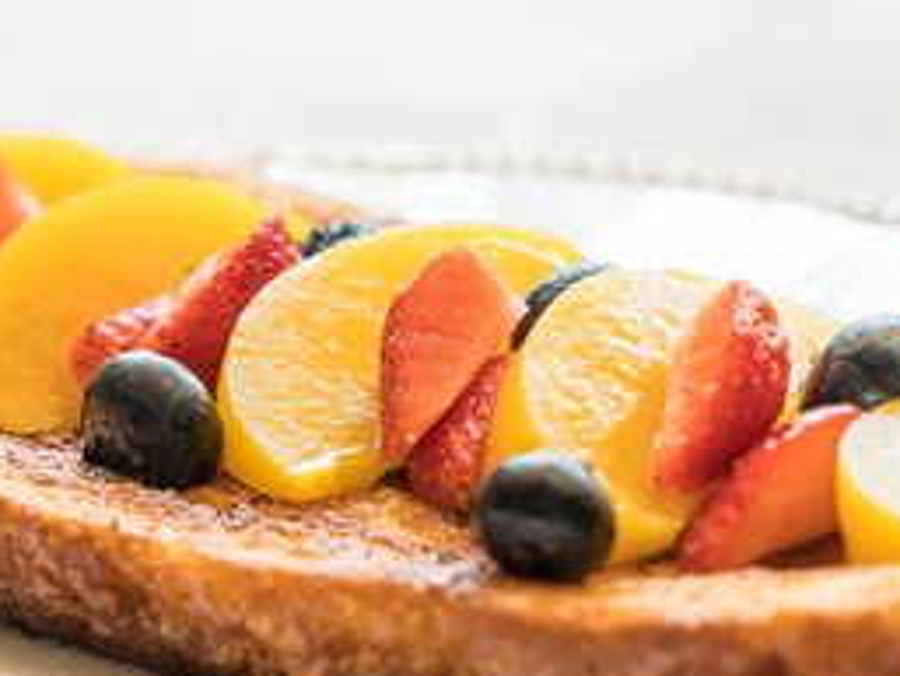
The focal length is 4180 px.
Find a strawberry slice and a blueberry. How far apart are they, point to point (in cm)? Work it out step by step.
Strawberry slice: pixel (723, 387), depth ~ 46.1 cm
Blueberry: pixel (544, 516), depth ~ 44.3 cm
Difference in the image plane ~ 2.6 cm
Depth difference = 46.1 - 44.3 = 1.8 cm
Total distance = sqrt(difference in the image plane**2 + depth difference**2) = sqrt(2.6**2 + 1.8**2) = 3.2 cm
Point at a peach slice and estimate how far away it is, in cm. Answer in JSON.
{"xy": [341, 355], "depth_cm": 49.1}
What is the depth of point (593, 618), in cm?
43.0
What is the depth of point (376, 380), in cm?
49.1
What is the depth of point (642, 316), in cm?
47.7
